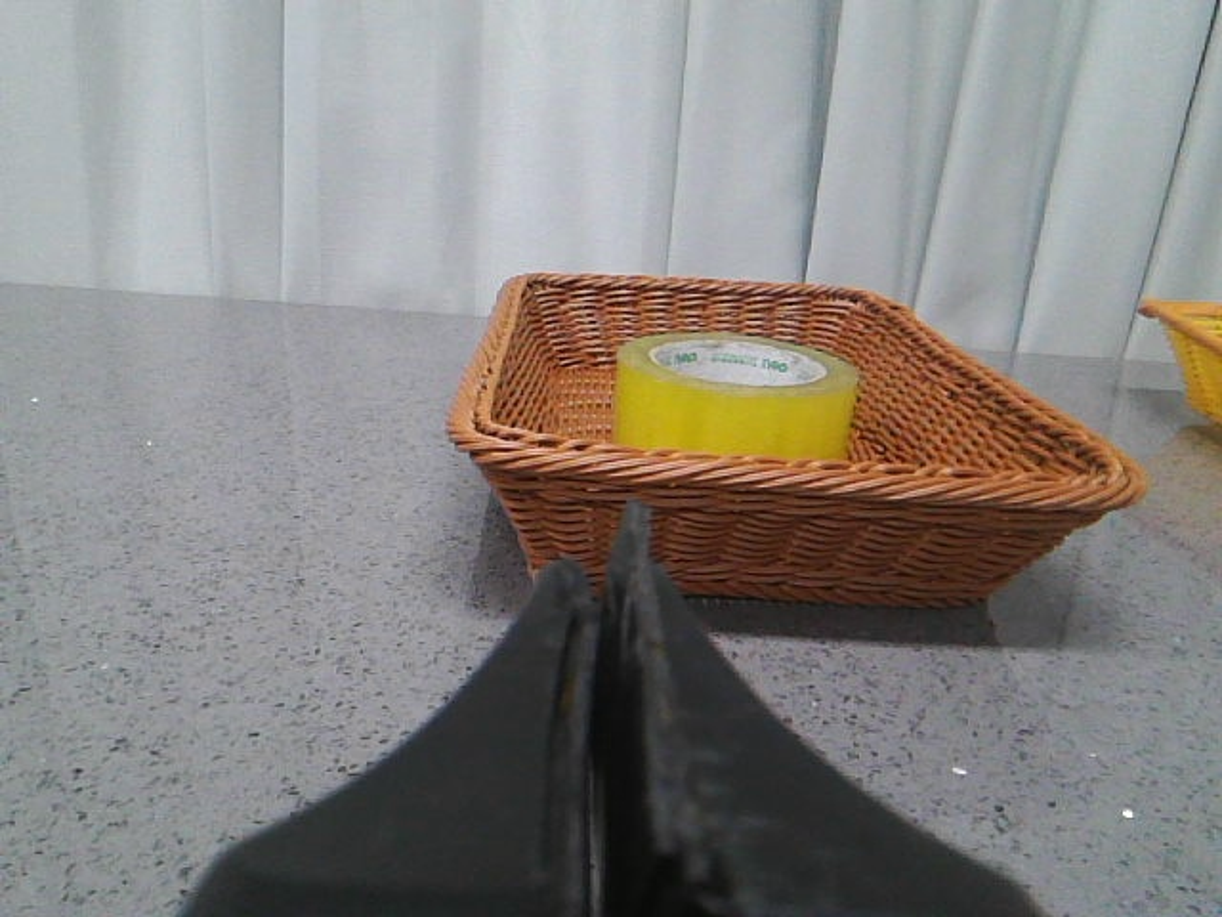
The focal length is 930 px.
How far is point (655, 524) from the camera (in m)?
0.316
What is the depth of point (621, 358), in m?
0.424
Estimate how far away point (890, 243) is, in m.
0.773
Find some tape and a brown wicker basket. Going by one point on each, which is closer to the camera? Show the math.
Tape: pixel (718, 392), depth ≈ 38.7 cm
Brown wicker basket: pixel (965, 478), depth ≈ 30.6 cm
Compare the depths: 30.6 < 38.7
Closer to the camera: brown wicker basket
